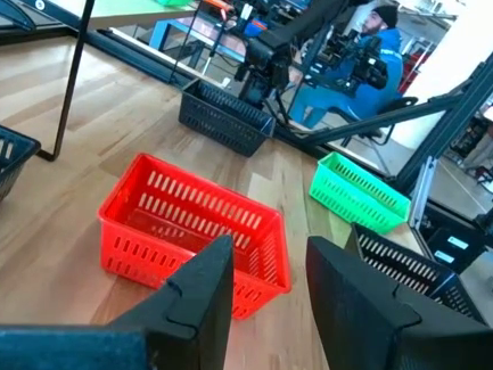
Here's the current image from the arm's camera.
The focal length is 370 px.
I need the distance between the fingertips and the red basket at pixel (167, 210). Give it in cm. Leave out the unit.

27.9

